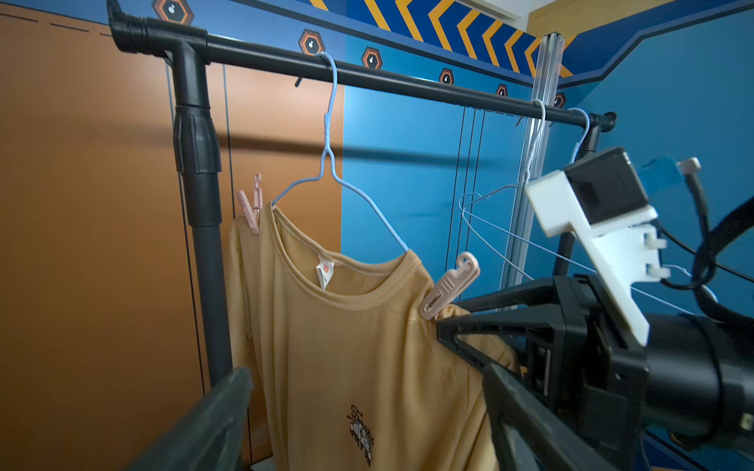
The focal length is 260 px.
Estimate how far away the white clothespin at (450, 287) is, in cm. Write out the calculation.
Actual size ≈ 6.1 cm
Endpoints: (426, 319), (475, 257)
Apparent size = √((475 − 426)² + (319 − 257)²) = 79 px
Distance = focal length × actual size / apparent size = 260 × 6.1 / 79 = 20.1 cm
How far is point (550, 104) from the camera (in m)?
0.737
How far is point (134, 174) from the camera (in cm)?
38.3
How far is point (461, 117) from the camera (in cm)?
65.4
